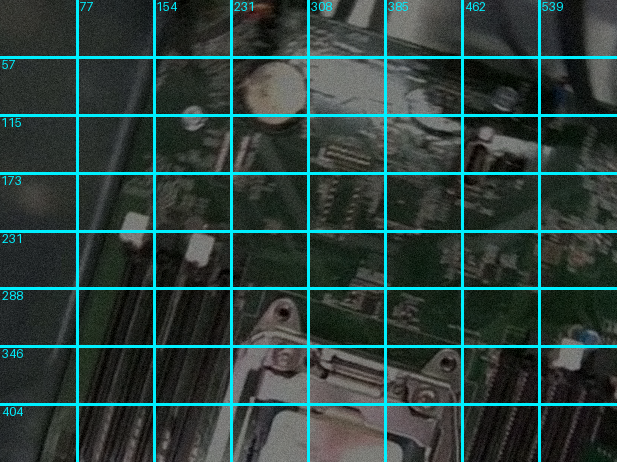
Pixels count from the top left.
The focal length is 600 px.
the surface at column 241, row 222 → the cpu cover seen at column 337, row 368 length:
0.056 m
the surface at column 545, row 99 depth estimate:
0.191 m
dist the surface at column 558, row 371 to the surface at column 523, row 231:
0.046 m
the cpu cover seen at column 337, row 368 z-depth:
0.185 m
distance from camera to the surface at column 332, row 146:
0.196 m
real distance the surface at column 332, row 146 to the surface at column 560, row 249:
0.080 m
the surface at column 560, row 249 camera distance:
0.194 m
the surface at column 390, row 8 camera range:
0.216 m
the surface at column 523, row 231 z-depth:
0.196 m
